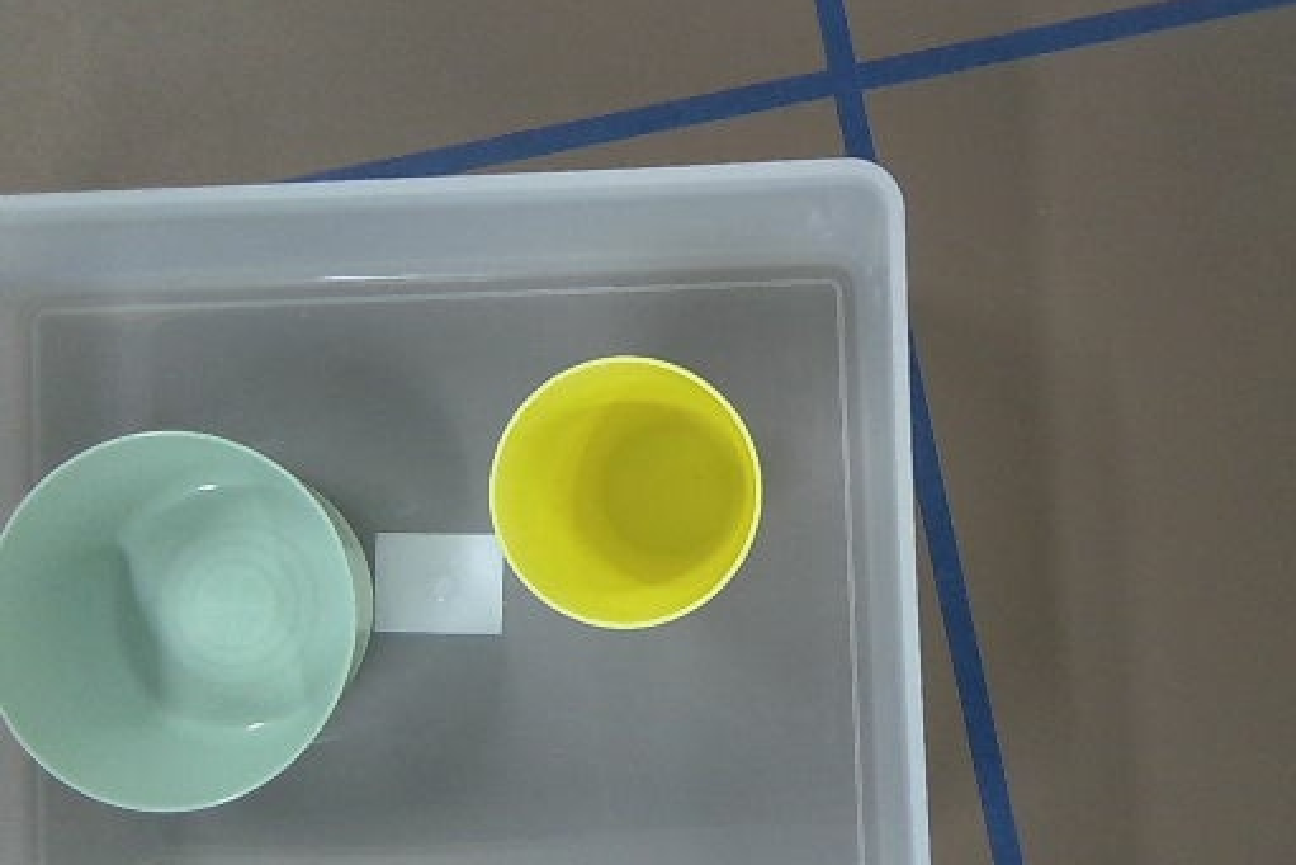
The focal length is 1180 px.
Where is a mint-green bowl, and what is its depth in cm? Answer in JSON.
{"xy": [183, 589], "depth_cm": 40.8}
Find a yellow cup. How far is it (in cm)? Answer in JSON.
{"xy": [622, 468], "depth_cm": 40.7}
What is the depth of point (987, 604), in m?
0.407
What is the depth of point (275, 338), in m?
0.416
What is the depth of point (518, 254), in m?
0.389
